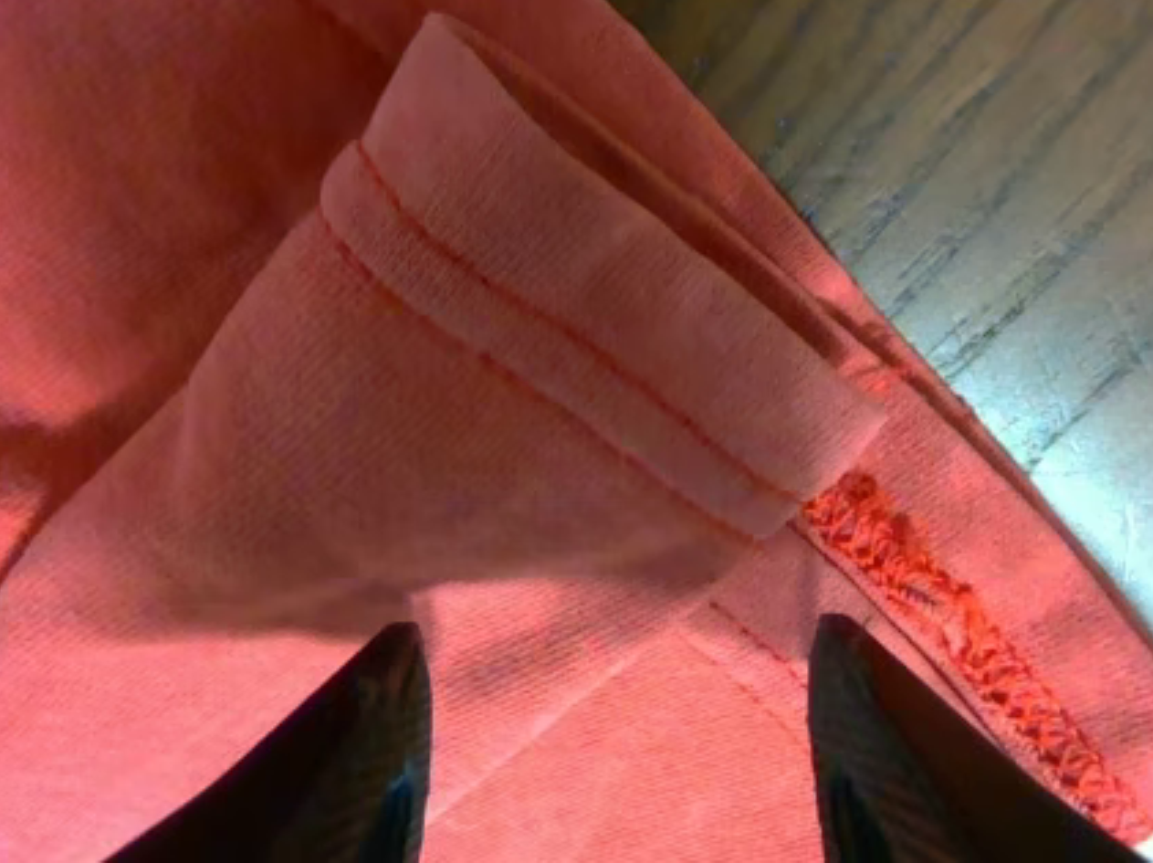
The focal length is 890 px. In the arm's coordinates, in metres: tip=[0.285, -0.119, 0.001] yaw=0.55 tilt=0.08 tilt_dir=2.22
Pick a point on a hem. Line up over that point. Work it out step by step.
Hem: pixel (836, 445)
Where the gripper would land: (612, 656)
Offset right in the image ≈ 0.022 m
Offset up in the image ≈ 0.029 m
Image right, in the arm's axes = (cos(yaw), sin(yaw)) = (cos(0.55), sin(0.55)) = (0.853, 0.523)
Image up, in the arm's axes = (-sin(yaw), cos(yaw)) = (-0.523, 0.853)
Move = offset right × image right + offset up × image up = 0.022 × (0.853, 0.523) + 0.029 × (-0.523, 0.853) = (0.004, 0.036) m
New position = tip + move = (0.285, -0.119) + (0.004, 0.036) = (0.289, -0.083) m
Length of the move = √(0.004² + 0.036²) = 0.036 m
Lined up before the move (within 0.02 m)? 0.036 ≥ 0.02, so no
